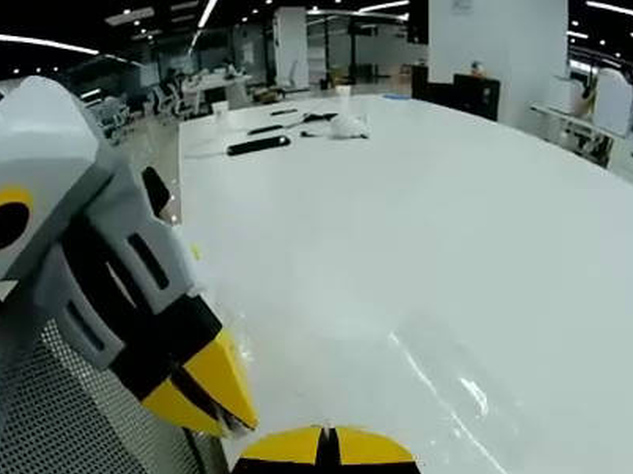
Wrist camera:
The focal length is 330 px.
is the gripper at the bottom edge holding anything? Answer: no, i can't see anything held in the yellow-tipped gripper at the bottom edge.
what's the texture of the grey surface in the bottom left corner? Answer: a mesh of small dots or holes
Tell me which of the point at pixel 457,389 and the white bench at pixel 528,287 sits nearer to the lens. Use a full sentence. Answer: The point at pixel 457,389 and the white bench at pixel 528,287 differ in depth, and the closer of them is the point at pixel 457,389.
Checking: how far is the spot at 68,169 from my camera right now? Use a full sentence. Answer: Relative to the camera, the spot at 68,169 sits at a depth of 3.7 inches.
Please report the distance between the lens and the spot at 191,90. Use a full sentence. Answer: From the viewpoint of this photo, the spot at 191,90 is 172.9 inches away.
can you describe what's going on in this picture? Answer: a robot arm with a grey and black gripper is working over a big white table in an open office. some black-handled tools and a few small items sit toward the far end, and a clear plastic sheet or bag lies on the near part. desks, chairs and strip lights fill the background.
